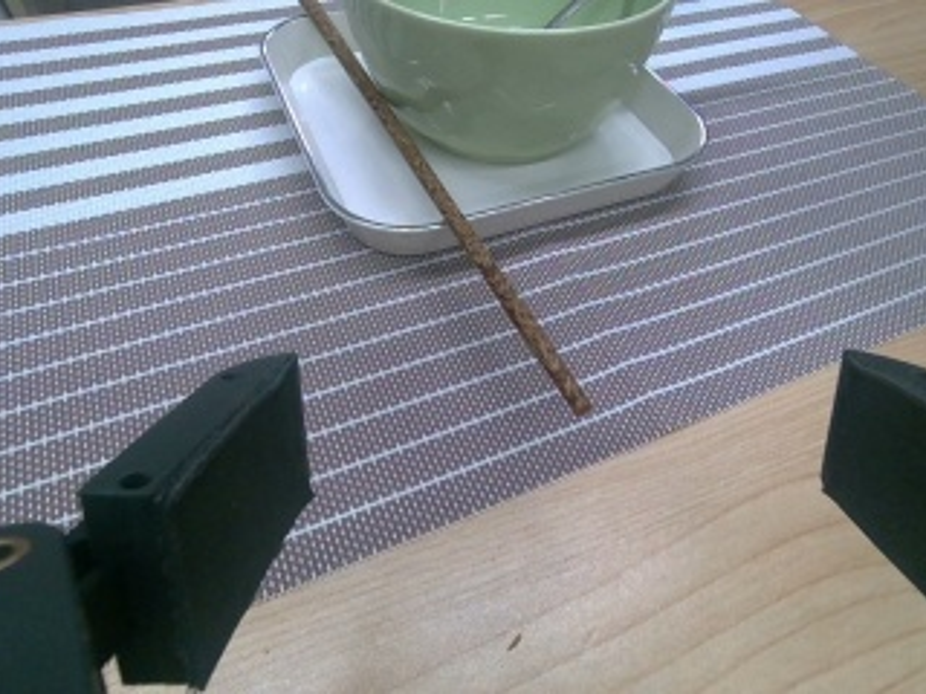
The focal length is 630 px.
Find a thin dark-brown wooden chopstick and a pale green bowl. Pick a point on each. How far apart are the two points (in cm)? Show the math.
Thin dark-brown wooden chopstick: pixel (478, 253), depth ~ 18.6 cm
Pale green bowl: pixel (499, 85), depth ~ 19.8 cm
Difference across the image ~ 5.5 cm
Depth difference = 19.8 - 18.6 = 1.2 cm
Total distance = sqrt(difference across the image**2 + depth difference**2) = sqrt(5.5**2 + 1.2**2) = 5.6 cm
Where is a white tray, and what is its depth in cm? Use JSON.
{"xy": [397, 206], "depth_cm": 22.8}
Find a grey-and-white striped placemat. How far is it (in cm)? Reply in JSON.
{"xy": [120, 253], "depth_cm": 20.9}
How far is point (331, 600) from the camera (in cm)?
14.8
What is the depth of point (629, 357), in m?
0.197
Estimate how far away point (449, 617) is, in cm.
14.7
